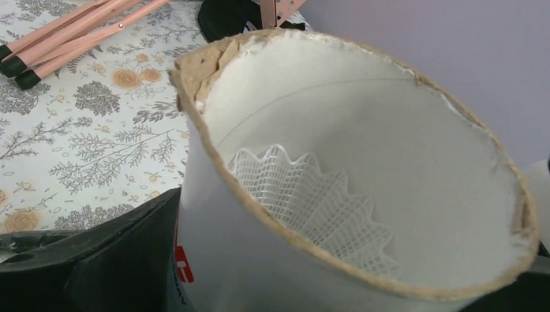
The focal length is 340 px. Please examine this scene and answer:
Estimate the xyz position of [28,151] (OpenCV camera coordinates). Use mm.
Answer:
(-295, -6, 410)

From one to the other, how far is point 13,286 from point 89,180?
412mm

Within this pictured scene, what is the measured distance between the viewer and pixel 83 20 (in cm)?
45.4

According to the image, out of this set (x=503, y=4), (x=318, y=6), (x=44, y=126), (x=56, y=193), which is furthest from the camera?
(x=318, y=6)

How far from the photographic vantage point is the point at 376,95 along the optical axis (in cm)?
9.6

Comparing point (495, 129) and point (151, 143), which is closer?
point (151, 143)

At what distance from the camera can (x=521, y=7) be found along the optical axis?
55.8cm

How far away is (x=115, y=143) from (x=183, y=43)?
0.834 feet

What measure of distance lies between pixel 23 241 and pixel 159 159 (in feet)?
0.593

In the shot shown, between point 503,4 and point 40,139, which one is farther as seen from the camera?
point 503,4

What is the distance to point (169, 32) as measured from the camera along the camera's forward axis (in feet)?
2.050

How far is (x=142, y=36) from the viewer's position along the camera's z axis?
591 mm

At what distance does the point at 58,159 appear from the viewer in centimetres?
42.0

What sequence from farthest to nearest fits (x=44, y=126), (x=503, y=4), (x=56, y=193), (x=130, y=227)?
(x=503, y=4), (x=44, y=126), (x=56, y=193), (x=130, y=227)

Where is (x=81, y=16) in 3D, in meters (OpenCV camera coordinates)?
(-0.262, -0.188, 0.460)

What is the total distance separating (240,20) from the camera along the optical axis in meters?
0.716

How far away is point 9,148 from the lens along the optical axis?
40.2 cm

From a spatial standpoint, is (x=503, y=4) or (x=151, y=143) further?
(x=503, y=4)

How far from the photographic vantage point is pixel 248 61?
0.084 meters

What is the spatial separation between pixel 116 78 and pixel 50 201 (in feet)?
0.702

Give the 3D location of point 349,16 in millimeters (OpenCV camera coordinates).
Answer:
(178, -336, 805)

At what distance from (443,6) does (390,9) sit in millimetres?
116
